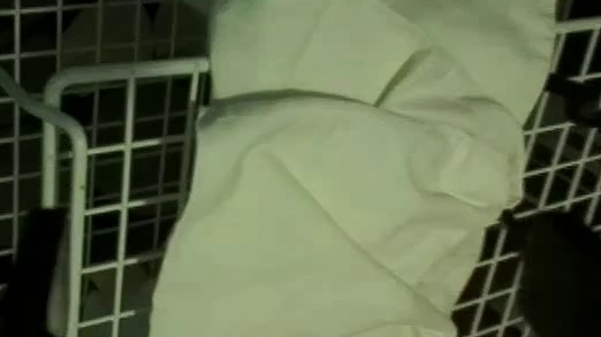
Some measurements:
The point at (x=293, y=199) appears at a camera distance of 34.0 cm.
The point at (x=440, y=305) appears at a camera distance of 42.2 cm.
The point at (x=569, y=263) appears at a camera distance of 15.6 cm.
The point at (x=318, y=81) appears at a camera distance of 34.6 cm.
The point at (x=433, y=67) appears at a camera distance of 37.6 cm.
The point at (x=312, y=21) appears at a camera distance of 33.6 cm.
